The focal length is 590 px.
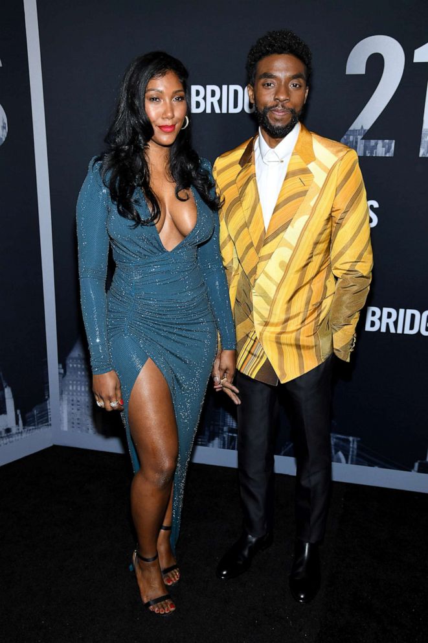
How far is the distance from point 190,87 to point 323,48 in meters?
0.70

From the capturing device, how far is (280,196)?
223cm

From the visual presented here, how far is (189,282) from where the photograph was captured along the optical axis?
2.23 meters

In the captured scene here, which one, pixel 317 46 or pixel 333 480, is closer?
pixel 317 46

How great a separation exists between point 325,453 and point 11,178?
2.22 m

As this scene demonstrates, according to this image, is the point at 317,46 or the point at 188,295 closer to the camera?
the point at 188,295

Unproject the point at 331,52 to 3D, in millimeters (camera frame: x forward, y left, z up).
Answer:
(2875, -570, 1309)

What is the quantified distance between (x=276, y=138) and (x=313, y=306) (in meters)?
0.66

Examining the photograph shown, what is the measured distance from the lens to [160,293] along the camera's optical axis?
217 centimetres

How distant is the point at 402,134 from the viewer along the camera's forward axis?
2.88 m

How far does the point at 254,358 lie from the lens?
7.93 ft

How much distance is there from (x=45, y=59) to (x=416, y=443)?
293cm

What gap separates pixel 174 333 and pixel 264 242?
49 cm

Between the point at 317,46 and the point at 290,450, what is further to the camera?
the point at 290,450

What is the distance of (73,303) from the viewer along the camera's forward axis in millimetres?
3564

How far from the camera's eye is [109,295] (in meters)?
2.27

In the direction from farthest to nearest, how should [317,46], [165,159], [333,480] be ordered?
[333,480] → [317,46] → [165,159]

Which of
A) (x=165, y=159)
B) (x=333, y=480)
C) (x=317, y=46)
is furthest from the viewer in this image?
(x=333, y=480)

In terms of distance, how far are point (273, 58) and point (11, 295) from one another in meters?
2.01

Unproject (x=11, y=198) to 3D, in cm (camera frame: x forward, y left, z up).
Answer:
(328, 113, 69)

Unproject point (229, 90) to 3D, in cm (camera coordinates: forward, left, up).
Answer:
(304, -8, 119)

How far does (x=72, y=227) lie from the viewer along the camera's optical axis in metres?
3.47

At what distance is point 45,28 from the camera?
3.21m
